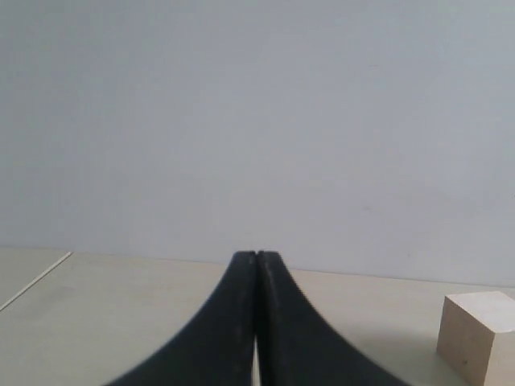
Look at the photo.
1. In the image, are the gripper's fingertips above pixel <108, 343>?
yes
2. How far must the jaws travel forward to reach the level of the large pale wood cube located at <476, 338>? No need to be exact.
0.25 m
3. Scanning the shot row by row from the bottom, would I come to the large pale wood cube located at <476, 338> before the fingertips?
yes
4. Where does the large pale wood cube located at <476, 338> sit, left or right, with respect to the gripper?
right
